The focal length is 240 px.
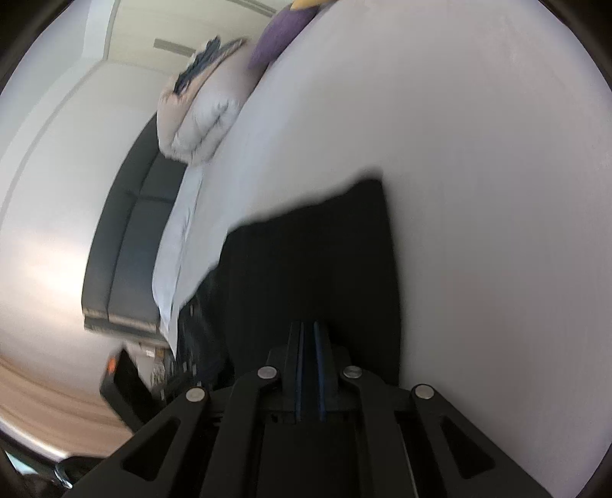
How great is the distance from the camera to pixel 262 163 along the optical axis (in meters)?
0.31

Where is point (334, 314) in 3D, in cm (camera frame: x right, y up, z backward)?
(1.6, -2.8, -12.0)

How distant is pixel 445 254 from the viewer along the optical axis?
3.22 inches

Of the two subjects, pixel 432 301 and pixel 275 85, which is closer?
pixel 432 301

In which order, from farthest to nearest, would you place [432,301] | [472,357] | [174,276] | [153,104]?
1. [153,104]
2. [174,276]
3. [432,301]
4. [472,357]

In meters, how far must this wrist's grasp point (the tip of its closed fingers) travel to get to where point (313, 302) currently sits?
0.01

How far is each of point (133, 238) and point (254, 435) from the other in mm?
1693

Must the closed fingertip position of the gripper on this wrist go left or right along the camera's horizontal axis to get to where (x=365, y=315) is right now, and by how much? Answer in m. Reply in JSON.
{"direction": "right", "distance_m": 0.028}

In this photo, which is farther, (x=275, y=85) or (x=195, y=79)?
(x=195, y=79)

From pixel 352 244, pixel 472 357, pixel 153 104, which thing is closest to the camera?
pixel 472 357

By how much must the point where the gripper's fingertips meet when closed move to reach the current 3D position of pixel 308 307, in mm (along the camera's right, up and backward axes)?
(2, 10, -5)

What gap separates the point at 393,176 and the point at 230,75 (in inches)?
41.77

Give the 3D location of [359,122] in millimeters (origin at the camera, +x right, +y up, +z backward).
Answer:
(42, 103, -149)

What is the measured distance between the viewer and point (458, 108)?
0.08 meters

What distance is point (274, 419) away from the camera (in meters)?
0.06

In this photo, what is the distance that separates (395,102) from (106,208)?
6.002 ft

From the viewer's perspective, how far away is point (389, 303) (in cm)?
10.0

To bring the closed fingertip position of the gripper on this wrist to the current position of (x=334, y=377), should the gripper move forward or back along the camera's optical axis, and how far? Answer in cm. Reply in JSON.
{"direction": "back", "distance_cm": 5.3}

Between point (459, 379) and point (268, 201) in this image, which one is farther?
point (268, 201)

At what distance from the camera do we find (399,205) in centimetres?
10.8

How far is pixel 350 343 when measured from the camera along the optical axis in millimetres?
108

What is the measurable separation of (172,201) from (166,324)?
923 millimetres

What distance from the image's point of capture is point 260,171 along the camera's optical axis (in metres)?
0.30

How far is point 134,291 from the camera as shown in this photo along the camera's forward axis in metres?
1.23

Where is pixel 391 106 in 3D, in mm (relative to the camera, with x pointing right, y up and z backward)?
(59, 104, -124)

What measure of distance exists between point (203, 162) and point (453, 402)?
4.783ft

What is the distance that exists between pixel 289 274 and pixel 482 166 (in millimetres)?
128
